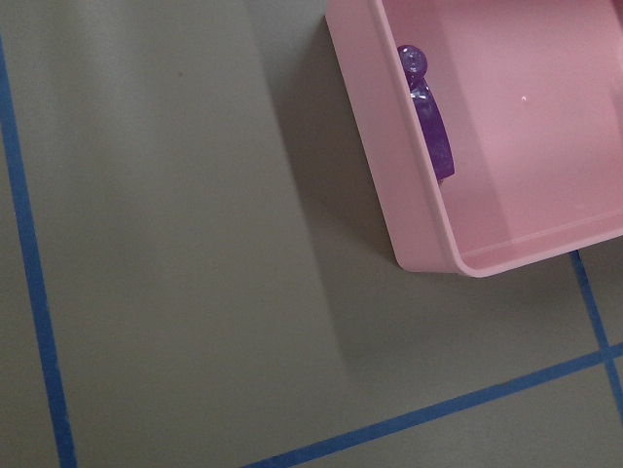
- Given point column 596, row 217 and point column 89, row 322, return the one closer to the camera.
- point column 89, row 322
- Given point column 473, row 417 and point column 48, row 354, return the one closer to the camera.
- point column 48, row 354
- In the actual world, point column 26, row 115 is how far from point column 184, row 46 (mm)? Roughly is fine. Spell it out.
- one hundred twenty millimetres
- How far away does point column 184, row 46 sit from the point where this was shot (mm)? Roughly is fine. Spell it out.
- three hundred thirty-nine millimetres
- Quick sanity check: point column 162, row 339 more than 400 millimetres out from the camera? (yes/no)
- no
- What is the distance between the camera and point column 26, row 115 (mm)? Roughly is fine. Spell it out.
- three hundred eleven millimetres
